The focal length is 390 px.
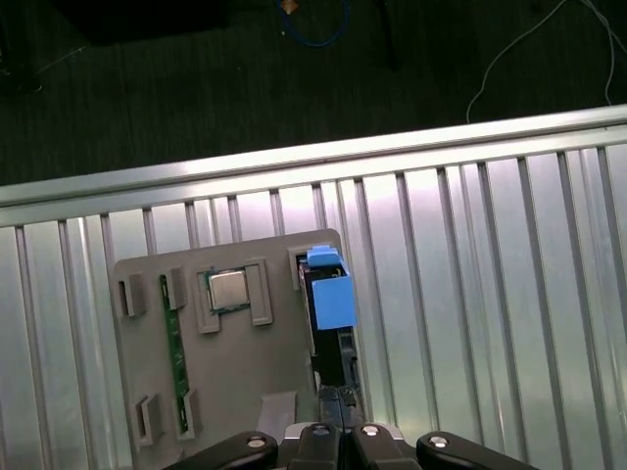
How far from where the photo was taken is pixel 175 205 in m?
0.359

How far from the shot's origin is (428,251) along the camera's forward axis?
364 millimetres

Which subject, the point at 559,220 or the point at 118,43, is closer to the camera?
the point at 559,220

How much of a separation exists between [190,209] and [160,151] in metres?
0.913

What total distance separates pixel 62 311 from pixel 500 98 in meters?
1.304

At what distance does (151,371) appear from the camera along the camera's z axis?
0.347 meters

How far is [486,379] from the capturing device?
0.362 m

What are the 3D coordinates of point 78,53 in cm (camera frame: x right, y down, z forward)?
(-72.1, -57.1, 117.6)

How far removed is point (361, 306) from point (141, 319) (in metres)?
0.201

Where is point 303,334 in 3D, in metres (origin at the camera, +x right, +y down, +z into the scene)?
(-0.010, 0.086, 0.352)

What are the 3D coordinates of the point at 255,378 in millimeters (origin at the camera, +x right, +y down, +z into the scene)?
(-53, 126, 350)

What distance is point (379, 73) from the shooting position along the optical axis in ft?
3.947

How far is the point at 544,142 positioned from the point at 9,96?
4.718ft

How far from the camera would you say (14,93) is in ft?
3.827

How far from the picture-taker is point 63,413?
350 millimetres

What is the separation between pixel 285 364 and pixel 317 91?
1018mm

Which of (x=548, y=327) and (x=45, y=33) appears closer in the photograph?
(x=548, y=327)

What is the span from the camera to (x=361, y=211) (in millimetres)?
366

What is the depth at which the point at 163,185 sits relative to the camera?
361 millimetres

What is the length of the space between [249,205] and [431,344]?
0.703 ft
